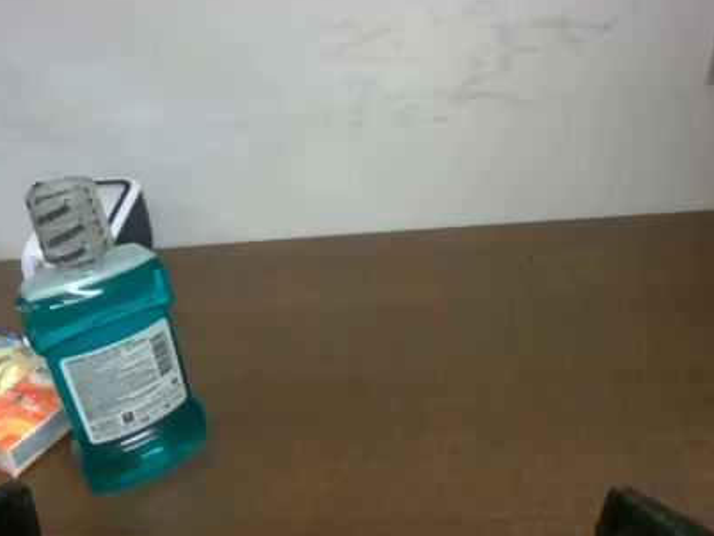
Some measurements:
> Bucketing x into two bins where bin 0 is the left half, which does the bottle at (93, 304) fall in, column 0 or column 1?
column 0
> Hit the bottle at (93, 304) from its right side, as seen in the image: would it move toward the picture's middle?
no
